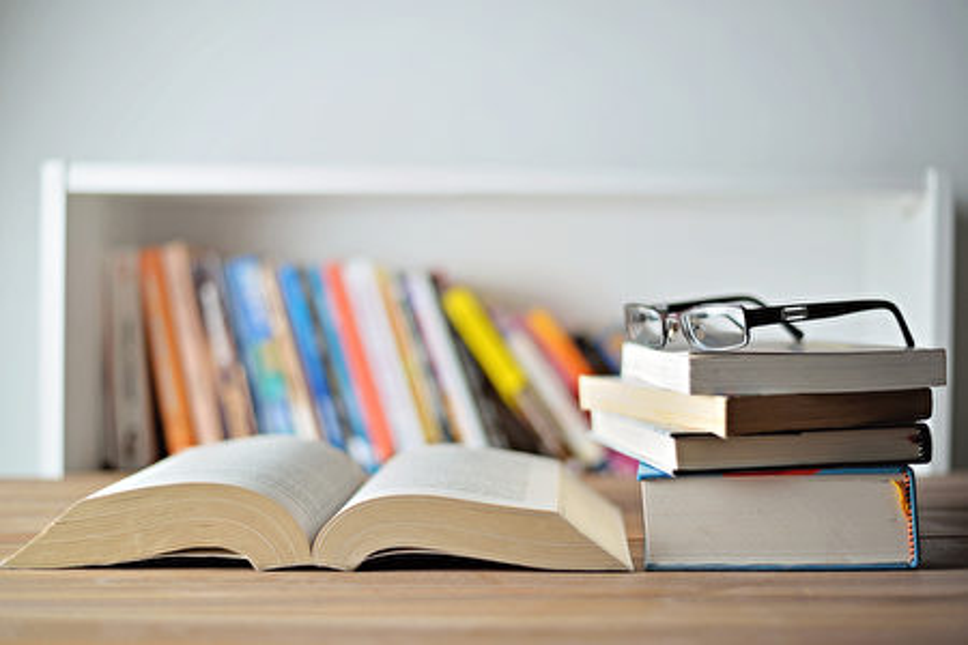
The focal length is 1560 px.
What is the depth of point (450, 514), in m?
0.972
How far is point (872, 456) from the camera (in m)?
0.979
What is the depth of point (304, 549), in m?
0.972
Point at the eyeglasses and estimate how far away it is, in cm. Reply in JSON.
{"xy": [736, 321], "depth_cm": 99.0}
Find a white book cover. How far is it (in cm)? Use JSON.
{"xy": [786, 368], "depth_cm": 95.0}
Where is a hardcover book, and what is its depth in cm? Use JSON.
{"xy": [751, 407], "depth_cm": 94.7}
